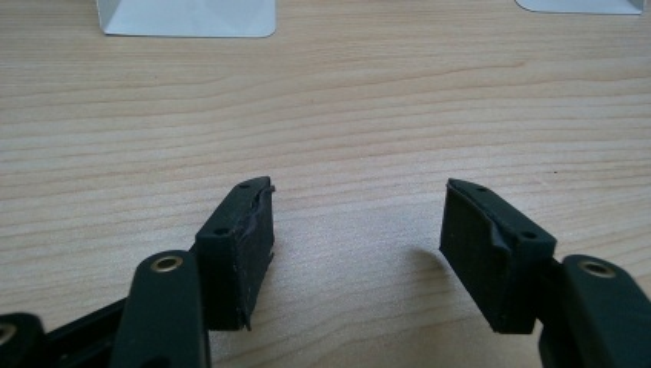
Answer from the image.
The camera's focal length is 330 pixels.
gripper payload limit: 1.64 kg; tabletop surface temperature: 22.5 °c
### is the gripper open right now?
yes, it's open

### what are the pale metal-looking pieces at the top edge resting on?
they're resting on the light wood-grain surface.

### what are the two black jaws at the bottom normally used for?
gripping and picking things up

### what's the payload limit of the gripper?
1.64 kg

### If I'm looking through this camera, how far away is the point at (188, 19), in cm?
~17.7 centimeters

